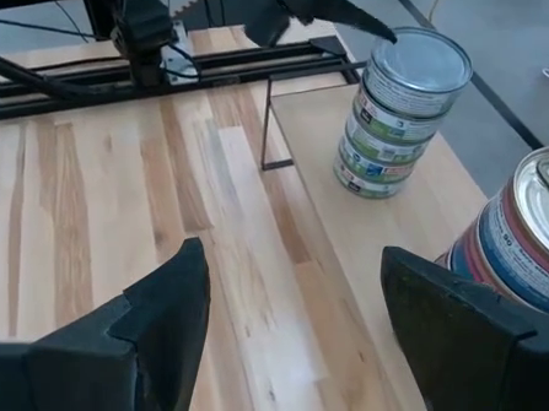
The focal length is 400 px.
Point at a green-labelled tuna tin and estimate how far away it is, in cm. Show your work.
Position in the image: (397, 153)
Edges: (346, 129), (418, 157)
Apparent size = √((418 − 346)² + (157 − 129)²) = 77 px
Actual size ≈ 7.4 cm
Distance = focal length × actual size / apparent size = 400 × 7.4 / 77 = 38.4 cm
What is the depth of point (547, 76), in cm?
227.8
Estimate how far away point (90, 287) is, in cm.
51.7
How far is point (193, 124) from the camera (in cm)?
69.2
